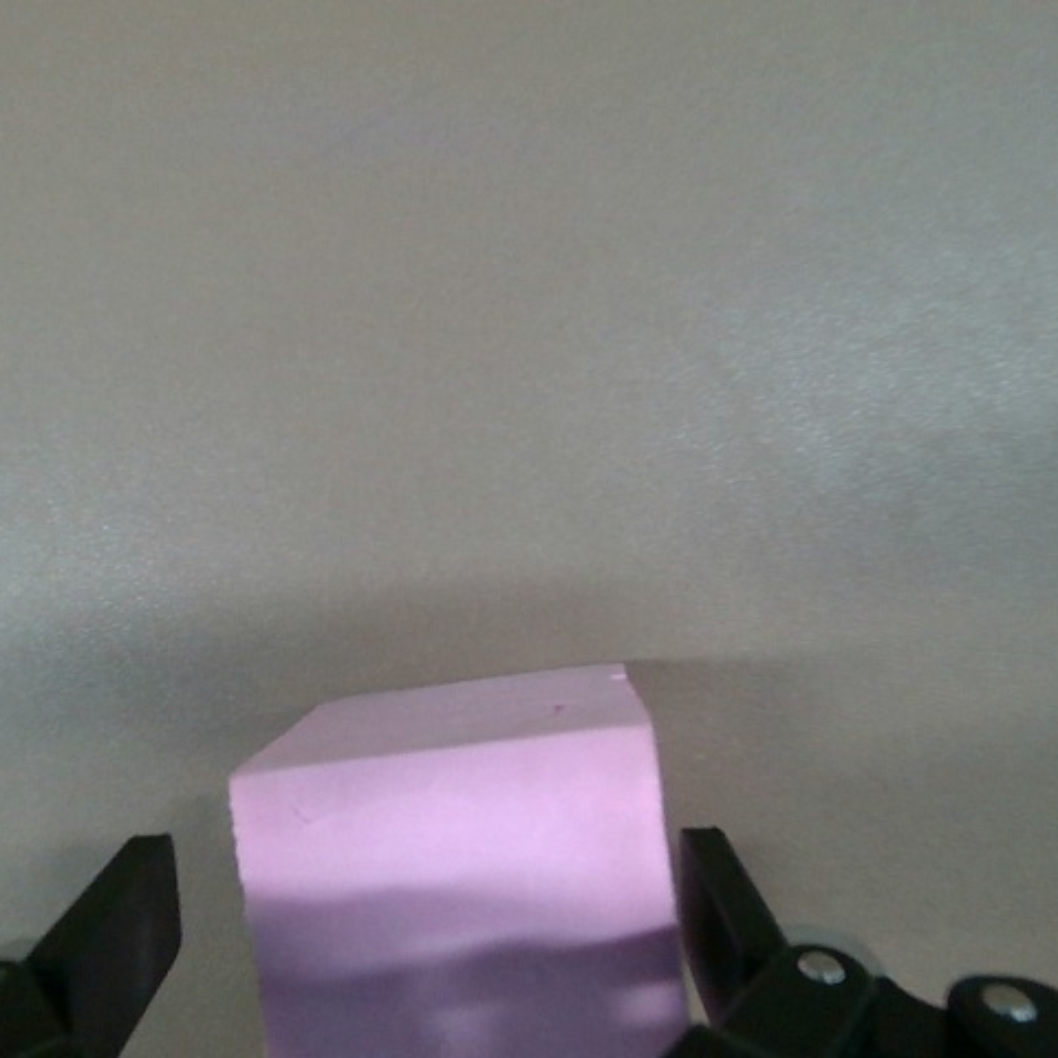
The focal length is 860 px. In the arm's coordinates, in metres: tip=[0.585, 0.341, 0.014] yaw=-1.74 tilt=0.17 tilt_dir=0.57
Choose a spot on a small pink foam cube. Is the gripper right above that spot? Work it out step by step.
Small pink foam cube: at (455, 847)
Going straight down, the gripper lands at: (431, 842)
Error right in the image ≈ 0.012 m
Error up in the image ≈ 0.017 m
Image right, in the arm's axes = (cos(yaw), sin(yaw)) = (cos(-1.74), sin(-1.74)) = (-0.168, -0.986)
Image up, in the arm's axes = (-sin(yaw), cos(yaw)) = (0.986, -0.168)
Move = error right · image right + error up · image up = 0.012 · (-0.168, -0.986) + 0.017 · (0.986, -0.168) = (0.015, -0.015) m
New position = tip + move = (0.585, 0.341) + (0.015, -0.015) = (0.600, 0.326) m
Distance to move = √(0.015² + (-0.015)²) = 0.021 m
Lined up (within 0.02 m)? 0.021 ≥ 0.02, so no
